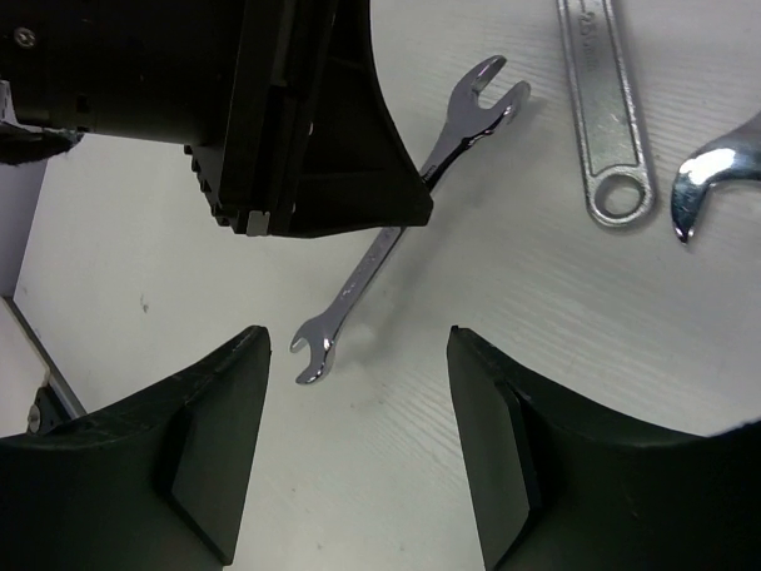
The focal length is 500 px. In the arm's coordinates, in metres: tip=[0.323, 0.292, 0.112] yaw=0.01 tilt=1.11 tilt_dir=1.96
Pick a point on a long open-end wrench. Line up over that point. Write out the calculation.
Long open-end wrench: pixel (612, 139)
Going straight down, the gripper lands at: (494, 334)
Error right in the picture ≈ 0.058 m
Error up in the picture ≈ 0.080 m
Picture right, in the arm's axes = (cos(yaw), sin(yaw)) = (cos(0.01), sin(0.01)) = (1.000, 0.010)
Picture up, in the arm's axes = (-sin(yaw), cos(yaw)) = (-0.010, 1.000)
Move = error right × picture right + error up × picture up = 0.058 × (1.000, 0.010) + 0.080 × (-0.010, 1.000) = (0.057, 0.081) m
New position = tip + move = (0.323, 0.292) + (0.057, 0.081) = (0.380, 0.373) m
Length of the move = √(0.057² + 0.081²) = 0.099 m
Lined up already (within 0.02 m)? 0.099 ≥ 0.02, so no
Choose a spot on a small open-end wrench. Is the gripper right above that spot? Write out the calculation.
Small open-end wrench: pixel (469, 120)
Going straight down, the gripper lands at: (494, 334)
Error right in the picture ≈ 0.006 m, after correcting for the viewing angle (in raw pixels, the point is left of the landing spot)
Error up in the picture ≈ 0.093 m
Picture right, in the arm's axes = (cos(yaw), sin(yaw)) = (cos(0.01), sin(0.01)) = (1.000, 0.010)
Picture up, in the arm's axes = (-sin(yaw), cos(yaw)) = (-0.010, 1.000)
Move = error right × picture right + error up × picture up = 0.006 × (1.000, 0.010) + 0.093 × (-0.010, 1.000) = (0.005, 0.093) m
New position = tip + move = (0.323, 0.292) + (0.005, 0.093) = (0.328, 0.385) m
Length of the move = √(0.005² + 0.093²) = 0.093 m
Lined up (within 0.02 m)? 0.093 ≥ 0.02, so no
